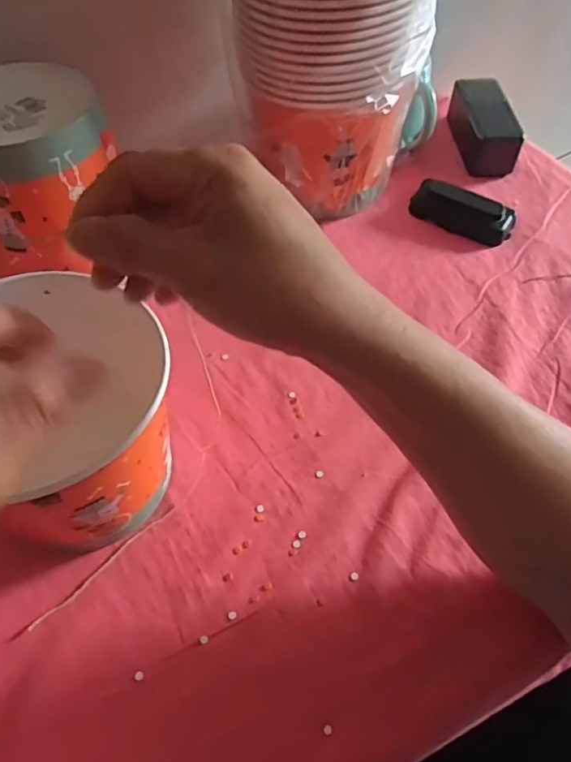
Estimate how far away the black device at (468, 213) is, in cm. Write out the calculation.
Edge pixels: (413, 195), (511, 232)
Physical size ≈ 11.3 cm
Size in the image = √((511 - 413)² + (232 - 195)²) = 105 px
Focal length ≈ 550 px
Depth = focal length · physical size / size in the image = 550 · 11.3 / 105 = 59.2 cm
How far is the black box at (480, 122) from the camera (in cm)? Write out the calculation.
Edge pixels: (462, 78), (504, 176)
Physical size ≈ 12.7 cm
Size in the image = √((504 - 462)² + (176 - 78)²) = 107 px
Depth = focal length · physical size / size in the image = 550 · 12.7 / 107 = 65.3 cm
